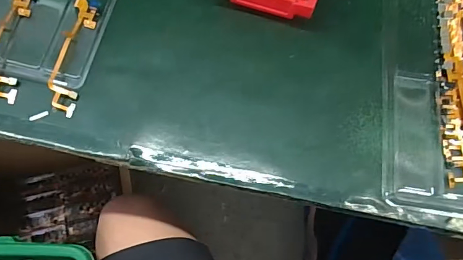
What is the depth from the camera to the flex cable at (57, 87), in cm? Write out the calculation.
Edges: (85, 0), (56, 109)
Real size across the line of sight ~ 11.7 cm
Size in pixels = sqrt((85 - 56)**2 + (109 - 0)**2) = 113 px
Focal length ~ 400 px
Depth = focal length * real size / size in pixels = 400 * 11.7 / 113 = 41.4 cm
